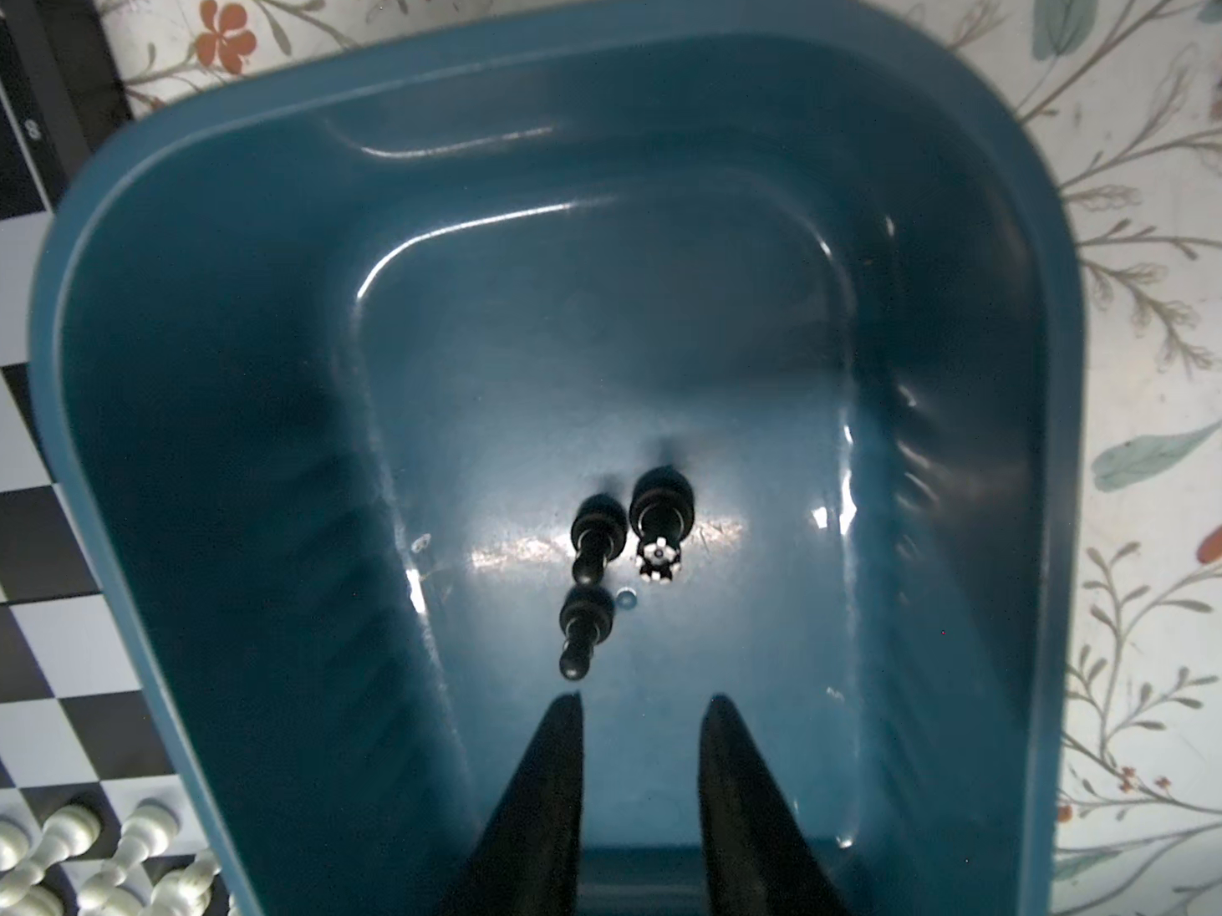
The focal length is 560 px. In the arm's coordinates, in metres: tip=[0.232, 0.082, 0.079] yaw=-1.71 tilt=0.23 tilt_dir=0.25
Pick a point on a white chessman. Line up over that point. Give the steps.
White chessman: pixel (0, 847)
Spot straight below the gripper: (654, 583)
Gap right in the picture ≈ -0.222 m
Gap up in the picture ≈ -0.110 m
Picture right, in the arm's axes = (cos(yaw), sin(yaw)) = (cos(-1.71), sin(-1.71)) = (-0.139, -0.990)
Picture up, in the arm's axes = (-sin(yaw), cos(yaw)) = (0.990, -0.139)
Move = gap right * picture right + gap up * picture up = -0.222 * (-0.139, -0.990) + (-0.110) * (0.990, -0.139) = (-0.078, 0.235) m
Goal = tip + move = (0.232, 0.082) + (-0.078, 0.235) = (0.154, 0.317) m
Distance to move = sqrt((-0.078)^2 + 0.235^2) = 0.248 m
Lined up to begin with (within 0.02 m)? 0.248 >= 0.02, so no
